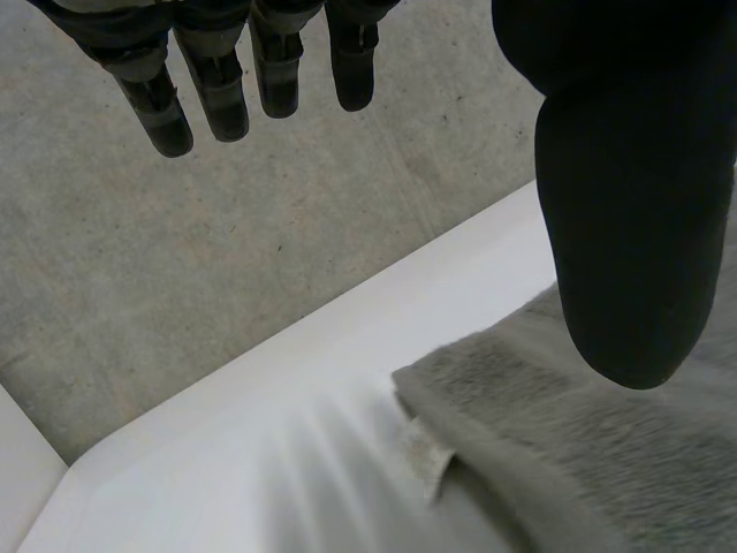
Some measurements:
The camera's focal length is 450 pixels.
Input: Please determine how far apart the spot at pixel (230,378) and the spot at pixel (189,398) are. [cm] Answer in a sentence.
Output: They're about 5.9 cm apart.
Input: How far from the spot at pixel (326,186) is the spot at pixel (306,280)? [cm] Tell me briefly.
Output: approx 13.3 cm
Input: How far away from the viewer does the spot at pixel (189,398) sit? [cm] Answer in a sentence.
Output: It's 53.9 cm away.
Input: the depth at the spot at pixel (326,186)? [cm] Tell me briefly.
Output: Close to 62.3 cm.
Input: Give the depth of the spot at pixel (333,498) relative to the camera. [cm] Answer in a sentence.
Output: The camera is 24.4 cm from the spot at pixel (333,498).
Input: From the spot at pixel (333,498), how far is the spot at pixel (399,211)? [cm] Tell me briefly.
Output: Straight line: 47.6 cm.
